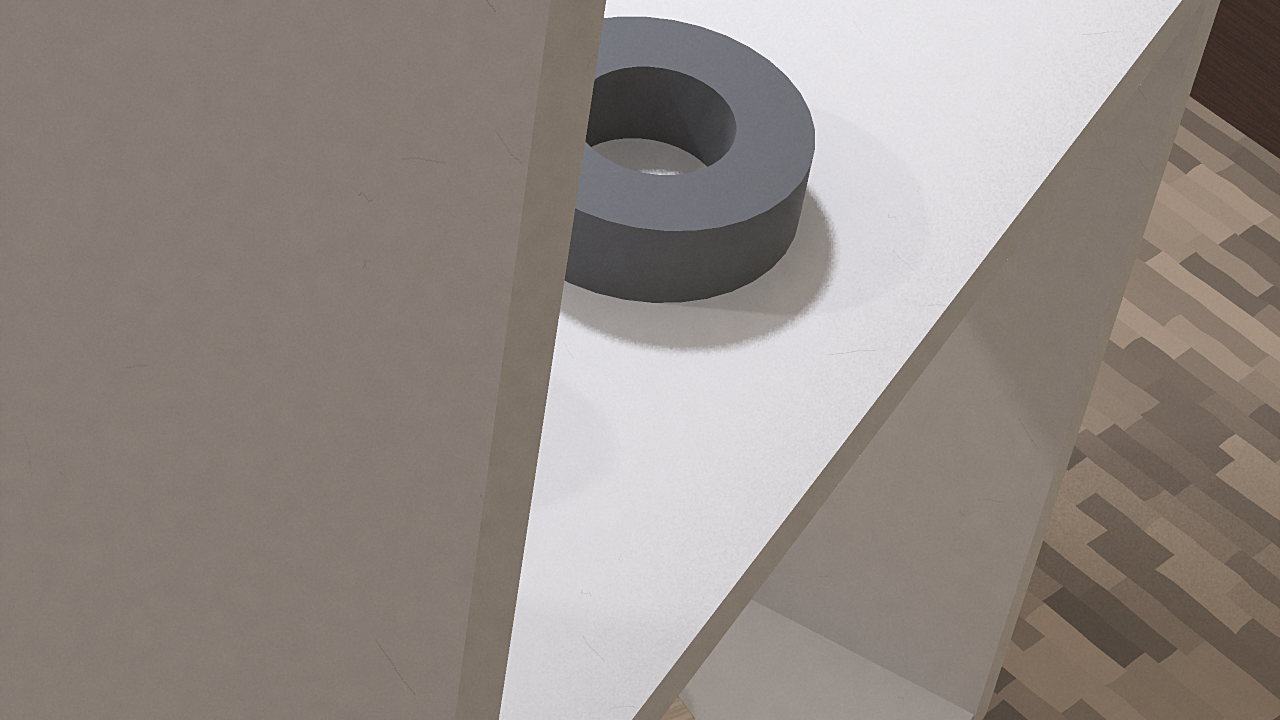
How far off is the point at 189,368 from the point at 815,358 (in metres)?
0.202

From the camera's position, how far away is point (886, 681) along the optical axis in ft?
2.957

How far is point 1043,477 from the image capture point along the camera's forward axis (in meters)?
0.826

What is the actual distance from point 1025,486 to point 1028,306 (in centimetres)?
6.2

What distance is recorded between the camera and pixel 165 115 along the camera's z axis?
1.254 ft

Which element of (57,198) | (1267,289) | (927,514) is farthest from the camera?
(1267,289)

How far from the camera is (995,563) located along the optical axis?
85.5cm

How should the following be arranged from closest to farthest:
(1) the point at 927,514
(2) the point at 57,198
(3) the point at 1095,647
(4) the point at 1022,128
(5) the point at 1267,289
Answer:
(2) the point at 57,198, (4) the point at 1022,128, (1) the point at 927,514, (3) the point at 1095,647, (5) the point at 1267,289

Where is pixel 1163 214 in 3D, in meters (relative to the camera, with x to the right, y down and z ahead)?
(0.184, -0.051, 1.085)

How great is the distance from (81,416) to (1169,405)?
2.099 ft

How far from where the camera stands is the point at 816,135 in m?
0.635

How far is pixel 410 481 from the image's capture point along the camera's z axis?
1.314ft

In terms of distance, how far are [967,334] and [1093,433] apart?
0.207 meters

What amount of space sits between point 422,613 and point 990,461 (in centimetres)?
43.4

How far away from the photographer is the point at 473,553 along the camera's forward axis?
0.403m

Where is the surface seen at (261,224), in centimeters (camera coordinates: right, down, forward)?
(-4.7, -1.7, 38.5)

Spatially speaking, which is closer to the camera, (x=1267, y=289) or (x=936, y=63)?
(x=936, y=63)

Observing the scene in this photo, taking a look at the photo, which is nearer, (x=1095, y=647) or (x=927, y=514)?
(x=927, y=514)

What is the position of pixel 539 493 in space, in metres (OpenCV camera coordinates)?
(-0.018, 0.024, 0.556)

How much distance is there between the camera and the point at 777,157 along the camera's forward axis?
600mm

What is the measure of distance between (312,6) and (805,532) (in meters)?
0.545

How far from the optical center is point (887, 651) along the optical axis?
2.952 feet
